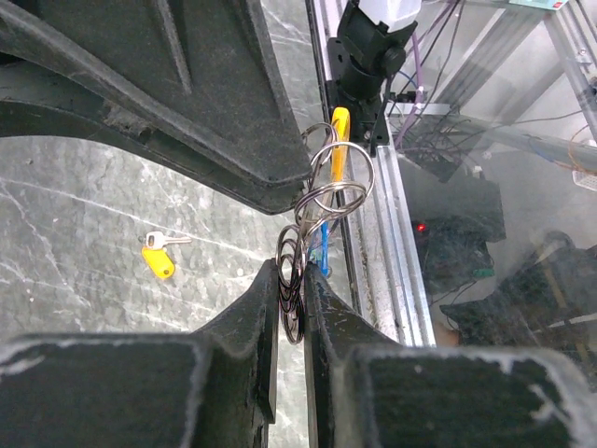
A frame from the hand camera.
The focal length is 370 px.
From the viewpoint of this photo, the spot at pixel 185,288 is forty-three centimetres away.
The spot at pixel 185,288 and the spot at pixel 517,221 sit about forty-eight centimetres from each other.
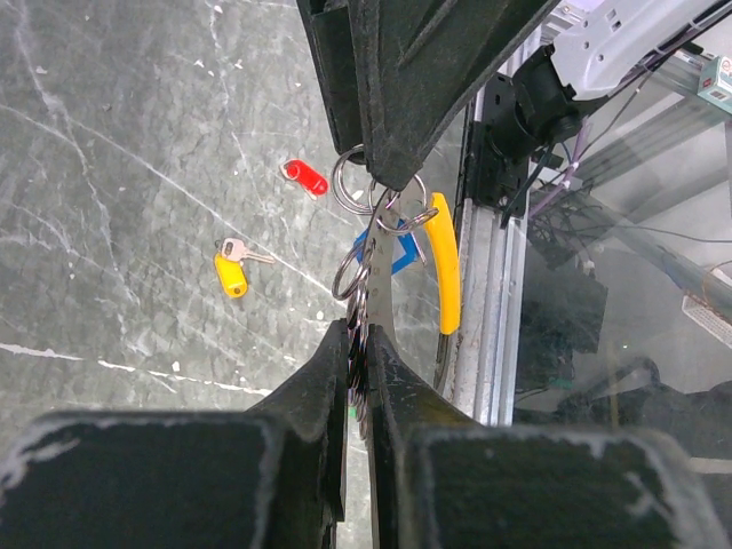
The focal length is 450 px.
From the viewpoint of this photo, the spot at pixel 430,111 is thirteen centimetres away.
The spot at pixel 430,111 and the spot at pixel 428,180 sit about forty-two centimetres from each other.
